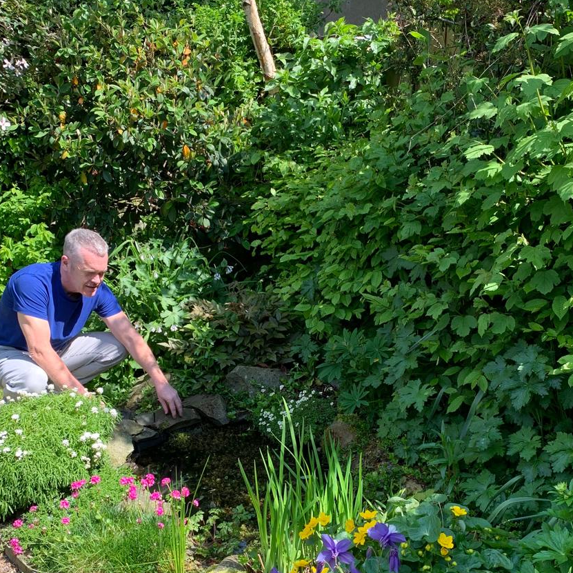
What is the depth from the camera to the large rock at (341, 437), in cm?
378.9
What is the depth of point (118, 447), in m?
3.895
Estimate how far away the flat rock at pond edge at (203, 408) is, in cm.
448.8
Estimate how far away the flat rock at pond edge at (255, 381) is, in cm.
461.3
